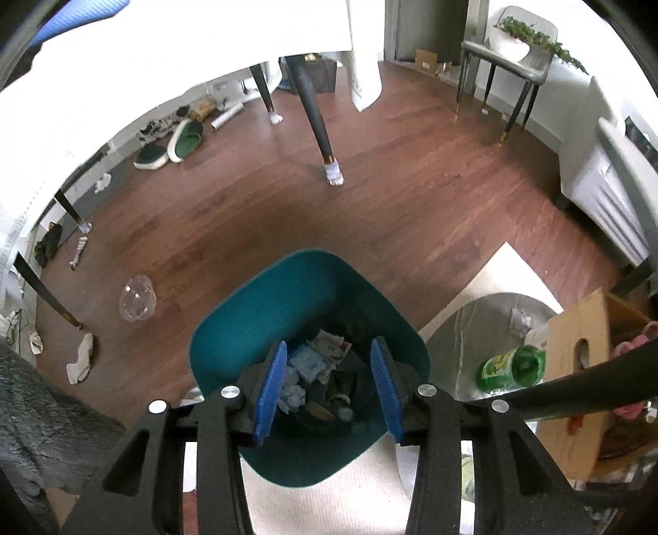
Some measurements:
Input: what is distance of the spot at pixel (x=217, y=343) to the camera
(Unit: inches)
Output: 11.9 inches
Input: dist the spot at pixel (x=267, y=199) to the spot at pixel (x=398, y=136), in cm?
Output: 59.1 centimetres
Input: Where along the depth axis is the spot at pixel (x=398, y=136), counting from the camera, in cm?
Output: 87.7 centimetres
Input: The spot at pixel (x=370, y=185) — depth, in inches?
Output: 29.1 inches
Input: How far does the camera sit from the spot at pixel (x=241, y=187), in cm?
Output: 77.2 centimetres
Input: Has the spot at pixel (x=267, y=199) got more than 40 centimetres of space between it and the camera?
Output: yes
